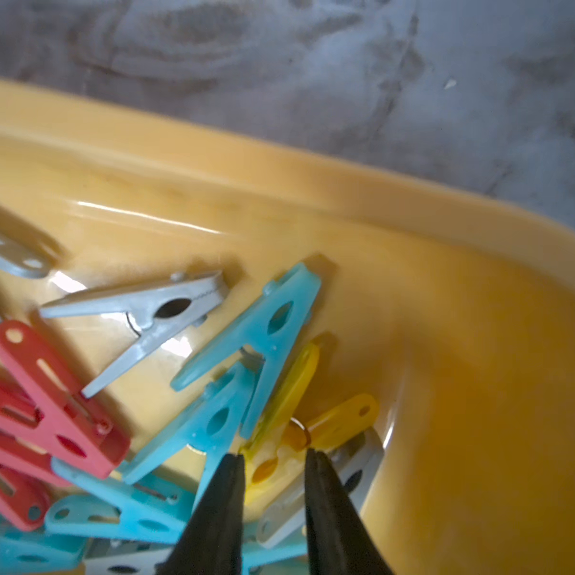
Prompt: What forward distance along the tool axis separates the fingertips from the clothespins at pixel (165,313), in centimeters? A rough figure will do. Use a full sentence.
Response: The axial distance from the jaws to the clothespins at pixel (165,313) is 2 centimeters.

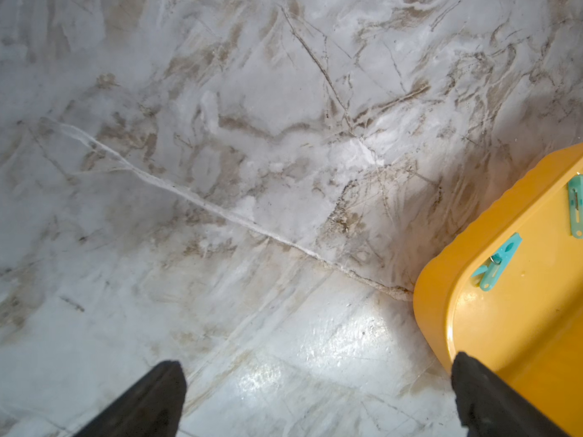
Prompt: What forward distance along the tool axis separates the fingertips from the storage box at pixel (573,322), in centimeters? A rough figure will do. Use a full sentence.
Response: The axial distance from the jaws to the storage box at pixel (573,322) is 14 centimeters.

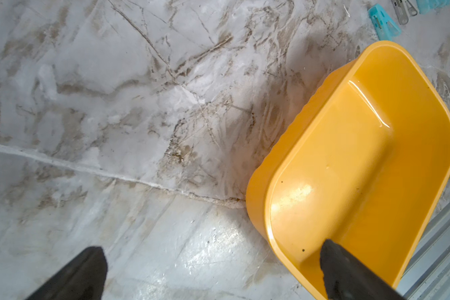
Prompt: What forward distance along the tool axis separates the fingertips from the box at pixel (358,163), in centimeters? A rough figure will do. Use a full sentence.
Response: The axial distance from the jaws to the box at pixel (358,163) is 18 centimeters.

